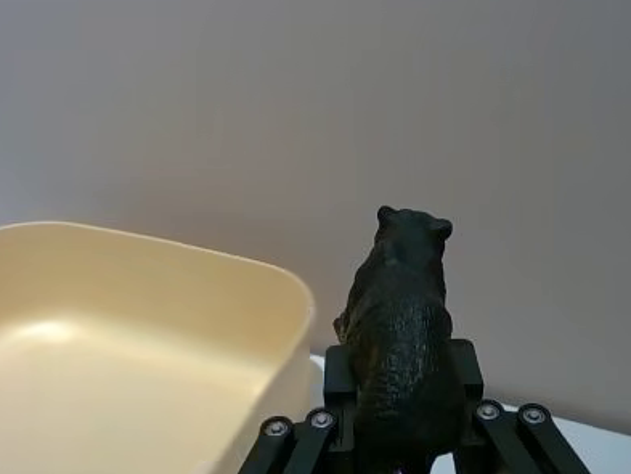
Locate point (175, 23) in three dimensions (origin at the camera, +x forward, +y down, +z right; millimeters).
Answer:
(373, -123, -80)

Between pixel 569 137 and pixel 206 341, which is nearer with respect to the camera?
pixel 569 137

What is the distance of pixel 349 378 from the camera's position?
0.508 ft

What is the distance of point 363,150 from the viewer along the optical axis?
0.365m

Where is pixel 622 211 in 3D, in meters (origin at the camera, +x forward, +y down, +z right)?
(0.321, -0.014, 0.163)

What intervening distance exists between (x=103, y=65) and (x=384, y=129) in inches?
7.26

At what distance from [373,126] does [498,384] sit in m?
0.191

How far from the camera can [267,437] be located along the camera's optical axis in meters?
0.145

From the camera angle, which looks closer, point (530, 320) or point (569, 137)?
point (569, 137)

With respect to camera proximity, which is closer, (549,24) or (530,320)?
(549,24)

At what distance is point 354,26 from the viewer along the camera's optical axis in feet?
1.087

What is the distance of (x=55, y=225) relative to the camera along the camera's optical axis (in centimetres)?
44.7

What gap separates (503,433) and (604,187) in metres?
0.221

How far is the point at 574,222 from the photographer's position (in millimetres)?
335

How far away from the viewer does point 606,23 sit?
281 millimetres

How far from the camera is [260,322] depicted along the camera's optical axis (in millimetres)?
414

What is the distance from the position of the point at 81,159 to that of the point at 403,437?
375 millimetres
